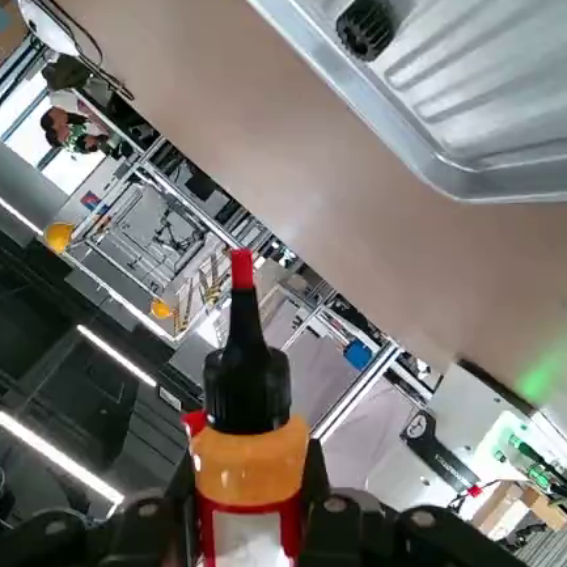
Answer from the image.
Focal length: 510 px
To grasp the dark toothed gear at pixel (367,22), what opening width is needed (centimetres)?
~2.3 cm
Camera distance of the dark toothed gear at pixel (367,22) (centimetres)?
~19.2 cm
